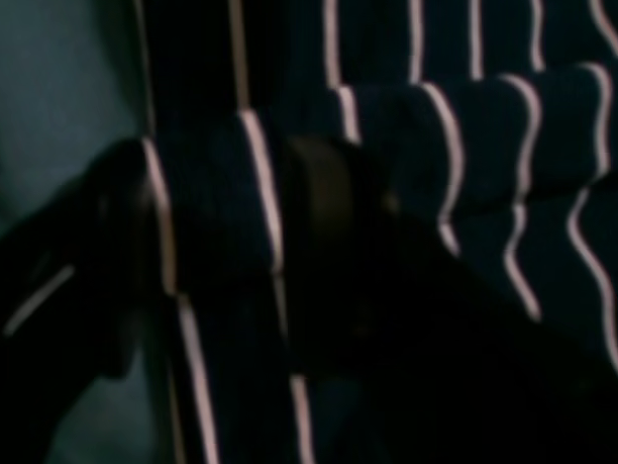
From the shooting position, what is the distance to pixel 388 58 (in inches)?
6.23

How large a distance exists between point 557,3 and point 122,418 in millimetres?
186

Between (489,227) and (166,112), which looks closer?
(166,112)

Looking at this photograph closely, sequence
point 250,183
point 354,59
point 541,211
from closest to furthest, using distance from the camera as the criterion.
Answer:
point 250,183
point 354,59
point 541,211

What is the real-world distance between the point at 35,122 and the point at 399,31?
0.338 ft

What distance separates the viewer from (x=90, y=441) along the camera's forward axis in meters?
0.139

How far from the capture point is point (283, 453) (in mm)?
149

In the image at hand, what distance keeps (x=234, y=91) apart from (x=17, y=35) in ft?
0.190

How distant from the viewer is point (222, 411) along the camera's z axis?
0.144 metres

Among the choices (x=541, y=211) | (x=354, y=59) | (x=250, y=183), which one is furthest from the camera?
(x=541, y=211)

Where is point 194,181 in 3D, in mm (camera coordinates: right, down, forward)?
(-26, -11, 122)

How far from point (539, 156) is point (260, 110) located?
85mm

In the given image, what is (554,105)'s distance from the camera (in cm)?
17.1

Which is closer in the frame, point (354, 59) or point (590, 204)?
point (354, 59)

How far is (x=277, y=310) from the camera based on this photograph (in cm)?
14.8

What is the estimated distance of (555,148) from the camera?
0.172 m

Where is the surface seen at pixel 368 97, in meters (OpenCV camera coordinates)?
(0.014, -0.035, 0.145)

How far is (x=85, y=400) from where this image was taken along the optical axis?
0.138 m

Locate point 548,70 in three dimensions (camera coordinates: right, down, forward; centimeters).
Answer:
(7.1, -4.9, 17.7)

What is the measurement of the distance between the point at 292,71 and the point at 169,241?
58 mm

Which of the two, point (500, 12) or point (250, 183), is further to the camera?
point (500, 12)

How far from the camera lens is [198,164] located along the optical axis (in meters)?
0.124

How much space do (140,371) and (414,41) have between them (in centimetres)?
12.0
